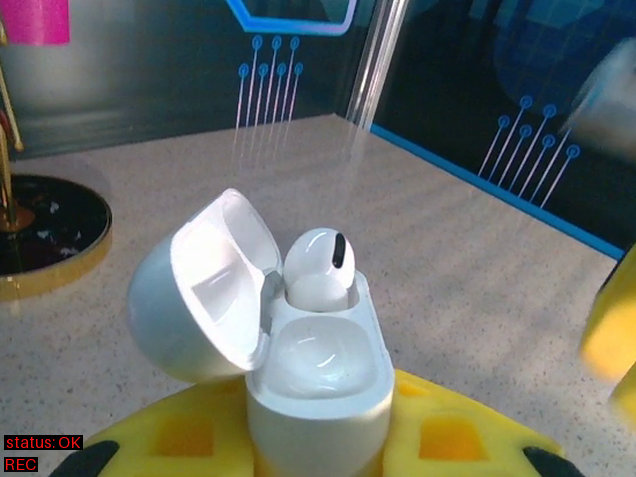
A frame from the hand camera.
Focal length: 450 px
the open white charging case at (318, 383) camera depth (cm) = 6.2
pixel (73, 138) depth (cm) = 50.6
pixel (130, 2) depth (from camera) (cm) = 47.6
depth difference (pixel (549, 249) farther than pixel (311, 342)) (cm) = 49.9
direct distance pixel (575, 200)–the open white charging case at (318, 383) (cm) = 71.1
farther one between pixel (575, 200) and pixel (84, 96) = pixel (575, 200)
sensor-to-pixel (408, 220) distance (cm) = 55.2
